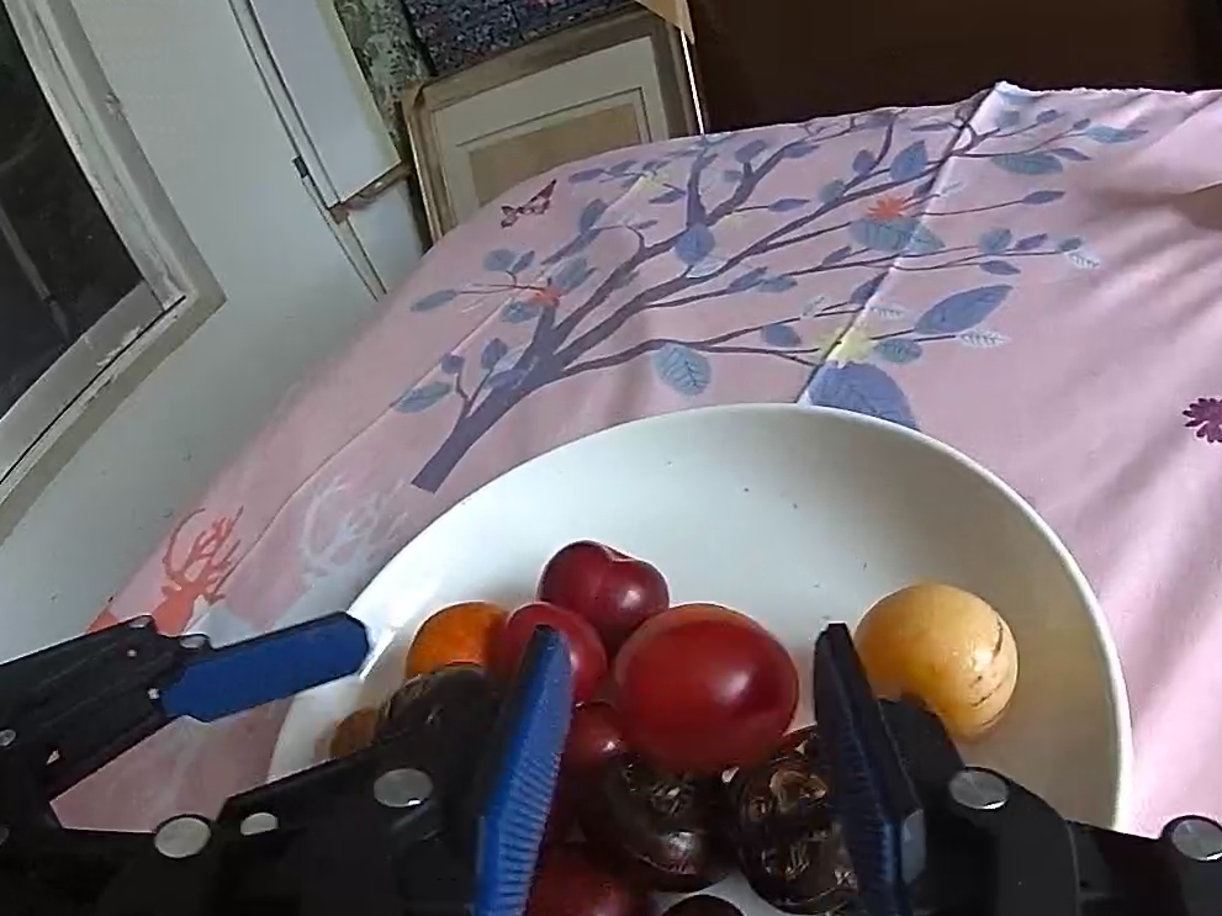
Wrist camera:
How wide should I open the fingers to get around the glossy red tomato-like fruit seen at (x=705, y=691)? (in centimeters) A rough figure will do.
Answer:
4 cm.
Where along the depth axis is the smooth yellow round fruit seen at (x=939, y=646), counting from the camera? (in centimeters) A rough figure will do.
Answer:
17 cm.
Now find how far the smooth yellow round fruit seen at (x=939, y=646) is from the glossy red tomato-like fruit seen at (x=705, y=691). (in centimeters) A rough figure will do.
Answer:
6 cm.
